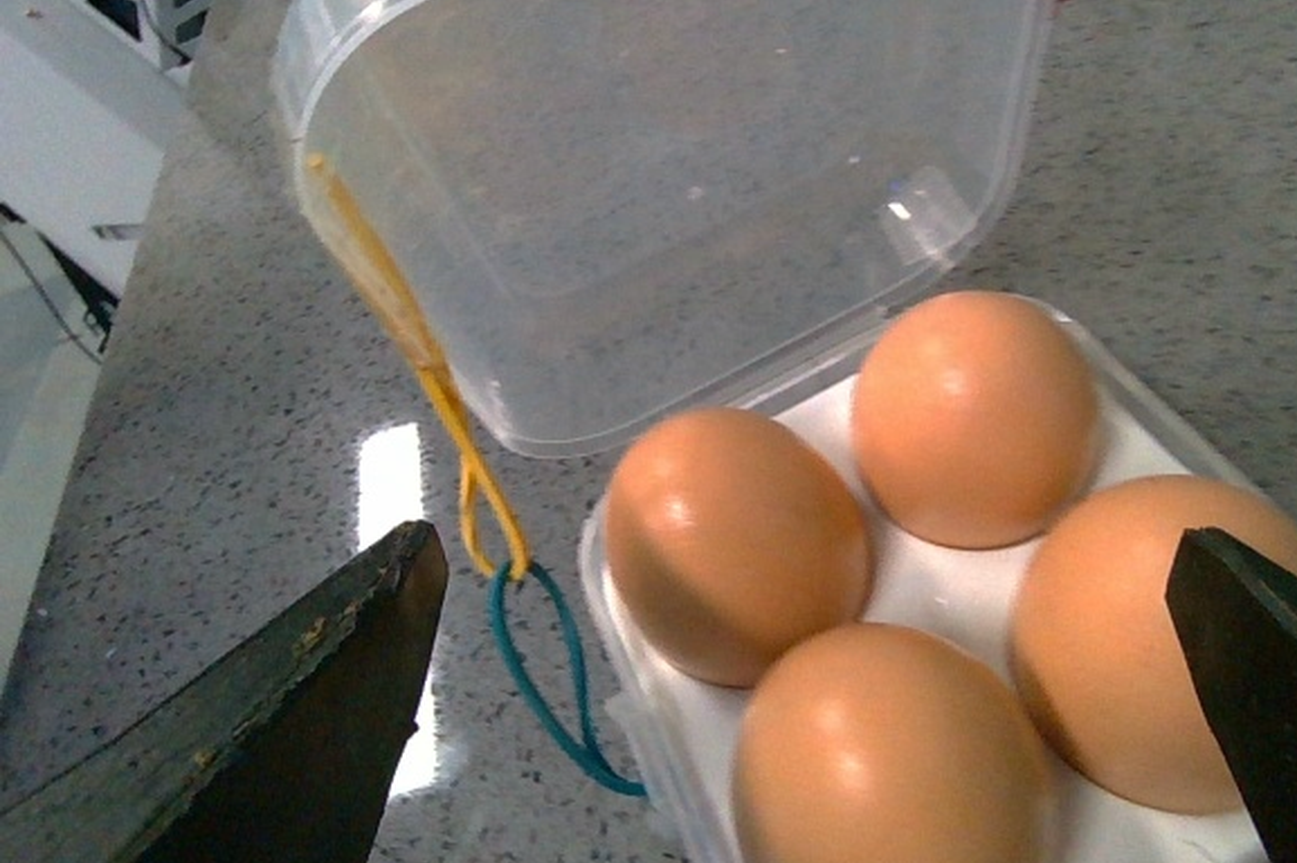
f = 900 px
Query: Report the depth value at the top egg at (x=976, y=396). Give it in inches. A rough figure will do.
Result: 6
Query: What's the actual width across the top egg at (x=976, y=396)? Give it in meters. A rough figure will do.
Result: 0.04
